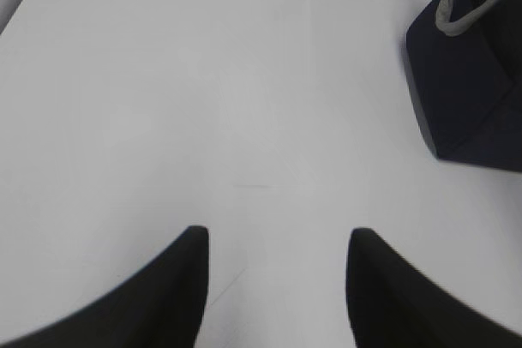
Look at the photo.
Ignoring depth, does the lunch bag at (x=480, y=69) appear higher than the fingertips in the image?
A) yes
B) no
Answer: A
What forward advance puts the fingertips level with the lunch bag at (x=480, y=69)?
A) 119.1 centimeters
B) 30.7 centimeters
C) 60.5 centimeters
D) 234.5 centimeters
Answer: B
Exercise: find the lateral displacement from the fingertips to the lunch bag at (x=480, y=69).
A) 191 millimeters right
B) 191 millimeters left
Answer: A
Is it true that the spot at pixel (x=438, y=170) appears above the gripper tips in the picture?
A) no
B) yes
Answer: B
